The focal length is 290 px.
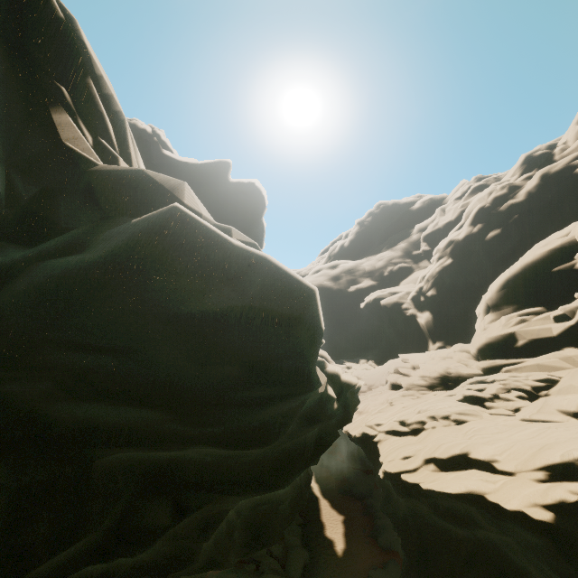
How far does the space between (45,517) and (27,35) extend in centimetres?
531

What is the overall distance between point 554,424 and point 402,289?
139 ft

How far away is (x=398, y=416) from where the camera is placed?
684 inches

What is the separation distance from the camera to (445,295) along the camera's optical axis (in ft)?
138

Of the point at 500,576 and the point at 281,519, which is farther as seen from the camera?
the point at 281,519

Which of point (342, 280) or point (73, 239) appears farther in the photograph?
point (342, 280)

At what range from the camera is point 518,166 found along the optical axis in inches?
1635

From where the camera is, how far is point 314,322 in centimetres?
275

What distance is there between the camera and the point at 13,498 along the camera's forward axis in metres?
3.01

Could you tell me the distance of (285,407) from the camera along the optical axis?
3465mm

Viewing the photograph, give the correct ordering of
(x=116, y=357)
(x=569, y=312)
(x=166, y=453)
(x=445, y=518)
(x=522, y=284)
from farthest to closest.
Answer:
(x=522, y=284), (x=569, y=312), (x=445, y=518), (x=166, y=453), (x=116, y=357)

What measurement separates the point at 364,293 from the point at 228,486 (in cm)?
6127

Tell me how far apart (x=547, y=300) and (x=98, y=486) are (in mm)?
25959

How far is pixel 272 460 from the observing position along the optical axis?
4.97m

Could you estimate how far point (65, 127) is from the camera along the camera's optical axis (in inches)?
136

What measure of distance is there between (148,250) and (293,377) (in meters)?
1.74

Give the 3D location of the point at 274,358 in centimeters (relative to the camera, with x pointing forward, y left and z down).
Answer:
(267, 14, 64)

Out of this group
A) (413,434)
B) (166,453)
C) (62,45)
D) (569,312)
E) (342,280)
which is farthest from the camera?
(342,280)

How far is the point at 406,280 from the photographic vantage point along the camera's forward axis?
2334 inches

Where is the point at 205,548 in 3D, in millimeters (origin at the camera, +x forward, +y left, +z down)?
(8078, 2335, 7258)

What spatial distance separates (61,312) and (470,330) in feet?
147

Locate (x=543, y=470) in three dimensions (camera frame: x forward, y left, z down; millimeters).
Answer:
(7586, -6673, 4777)
